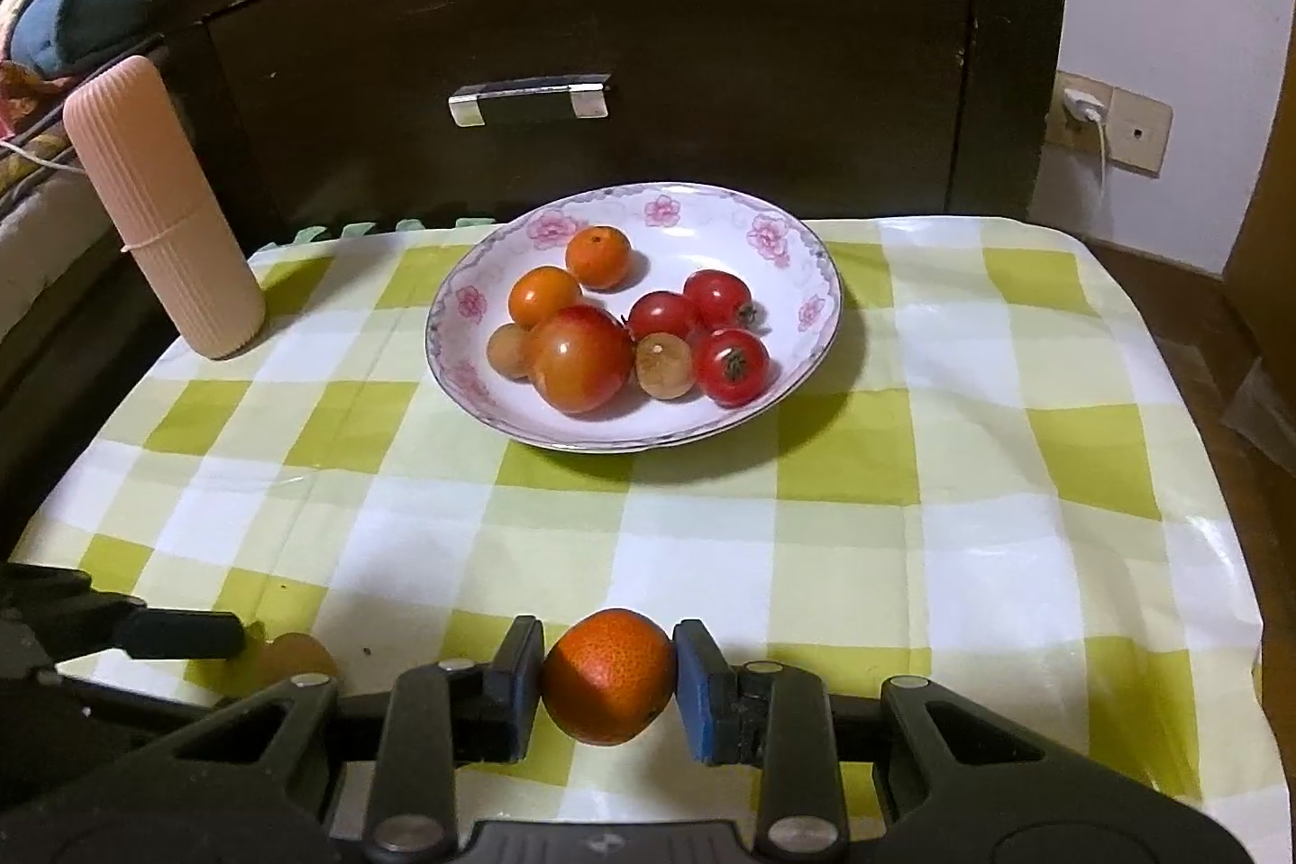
Is the brown fruit at (606, 685)'s width under 0.01 m? Answer in JSON.
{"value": false}
How do the green-and-white cloth at (986, 501) and the metal handle at (535, 99) compare, which is closer to the camera? Answer in JSON.
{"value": "green-and-white cloth"}
In this picture, how far from the camera is the white floral plate at (680, 229)? Measure in m. A rough figure will do. Answer in JSON.
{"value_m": 0.34}
